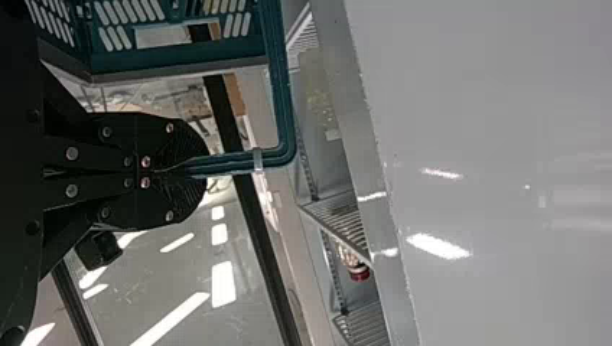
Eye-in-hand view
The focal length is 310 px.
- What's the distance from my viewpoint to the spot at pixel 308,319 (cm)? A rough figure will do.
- around 86cm
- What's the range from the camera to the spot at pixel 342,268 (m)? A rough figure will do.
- around 0.73m
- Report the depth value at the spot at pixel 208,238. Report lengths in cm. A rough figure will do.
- around 87cm
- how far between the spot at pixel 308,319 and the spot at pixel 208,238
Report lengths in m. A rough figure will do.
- around 0.35m
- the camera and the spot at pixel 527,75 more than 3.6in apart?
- yes
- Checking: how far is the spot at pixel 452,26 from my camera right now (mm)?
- around 173mm
